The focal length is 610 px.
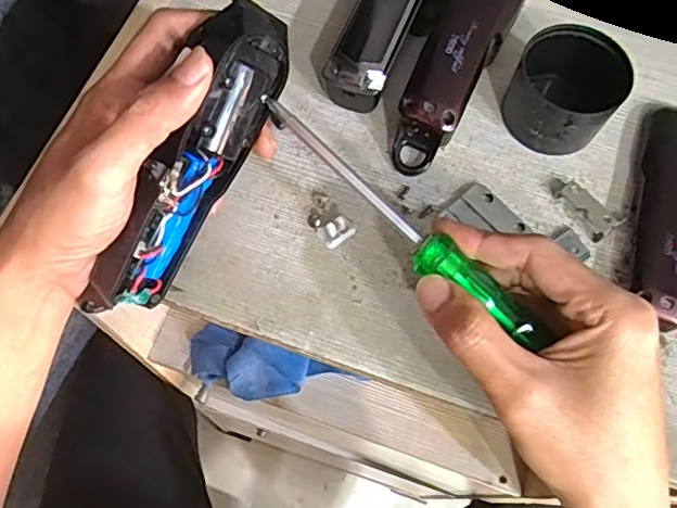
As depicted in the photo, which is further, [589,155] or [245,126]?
[589,155]

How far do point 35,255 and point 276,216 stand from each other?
0.126m

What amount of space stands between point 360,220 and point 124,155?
13.9cm

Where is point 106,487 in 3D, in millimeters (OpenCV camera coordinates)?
(-230, 233, 603)

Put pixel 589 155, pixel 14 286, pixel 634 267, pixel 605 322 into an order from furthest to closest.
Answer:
pixel 589 155
pixel 634 267
pixel 14 286
pixel 605 322

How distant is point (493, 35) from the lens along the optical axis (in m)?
0.350

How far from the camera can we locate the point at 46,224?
0.264 m

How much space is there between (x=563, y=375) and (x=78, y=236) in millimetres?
215

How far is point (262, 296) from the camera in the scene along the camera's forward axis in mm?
329

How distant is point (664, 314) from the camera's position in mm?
315

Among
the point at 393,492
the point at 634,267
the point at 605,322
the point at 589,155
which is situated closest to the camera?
the point at 605,322

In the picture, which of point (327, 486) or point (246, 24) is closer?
point (246, 24)

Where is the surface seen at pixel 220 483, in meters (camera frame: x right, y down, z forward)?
(-0.215, 0.420, 1.109)

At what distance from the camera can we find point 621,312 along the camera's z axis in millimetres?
244

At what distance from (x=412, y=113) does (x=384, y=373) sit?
0.475ft

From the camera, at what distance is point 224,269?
334mm

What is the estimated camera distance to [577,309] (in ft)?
0.824

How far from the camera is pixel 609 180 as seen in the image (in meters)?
0.359

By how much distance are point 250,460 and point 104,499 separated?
0.548m

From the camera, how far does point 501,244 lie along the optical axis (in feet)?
0.887

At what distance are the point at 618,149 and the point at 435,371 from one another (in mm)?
180

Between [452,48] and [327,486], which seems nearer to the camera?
[452,48]

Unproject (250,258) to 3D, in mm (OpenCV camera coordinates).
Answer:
(-49, 3, 336)
